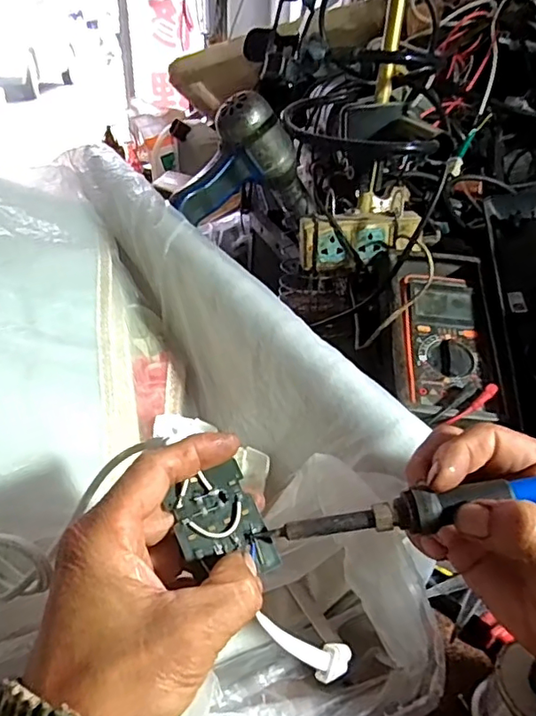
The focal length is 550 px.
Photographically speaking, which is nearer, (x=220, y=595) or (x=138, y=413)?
(x=220, y=595)

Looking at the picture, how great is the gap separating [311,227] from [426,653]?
16.29 inches

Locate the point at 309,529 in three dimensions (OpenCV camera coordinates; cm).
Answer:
(2.0, 8.1, 25.9)

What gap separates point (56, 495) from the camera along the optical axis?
322 mm

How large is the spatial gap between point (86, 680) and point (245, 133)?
479 mm

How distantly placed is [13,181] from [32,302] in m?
0.206

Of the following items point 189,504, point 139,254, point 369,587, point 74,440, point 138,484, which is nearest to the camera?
point 138,484

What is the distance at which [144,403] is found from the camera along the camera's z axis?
444mm

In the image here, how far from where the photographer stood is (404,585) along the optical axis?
324 mm

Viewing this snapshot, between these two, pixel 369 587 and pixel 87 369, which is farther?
pixel 87 369

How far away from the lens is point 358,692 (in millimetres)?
320

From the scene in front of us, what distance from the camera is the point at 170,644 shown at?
0.655 ft

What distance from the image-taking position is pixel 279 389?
1.304 feet

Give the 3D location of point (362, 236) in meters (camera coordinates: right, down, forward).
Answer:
(0.103, -0.131, 0.596)

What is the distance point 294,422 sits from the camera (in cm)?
38.7

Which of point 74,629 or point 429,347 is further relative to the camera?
point 429,347

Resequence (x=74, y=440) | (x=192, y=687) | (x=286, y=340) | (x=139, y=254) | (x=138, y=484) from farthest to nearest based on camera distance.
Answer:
(x=139, y=254) → (x=286, y=340) → (x=74, y=440) → (x=138, y=484) → (x=192, y=687)

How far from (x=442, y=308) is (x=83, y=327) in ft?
1.151

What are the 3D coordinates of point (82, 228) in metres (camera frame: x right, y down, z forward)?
(-0.184, -0.129, 0.543)

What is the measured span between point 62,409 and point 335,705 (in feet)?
0.826

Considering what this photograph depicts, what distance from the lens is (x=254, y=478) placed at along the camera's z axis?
385 mm

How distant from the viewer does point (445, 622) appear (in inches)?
14.50

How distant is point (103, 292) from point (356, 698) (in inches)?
14.35
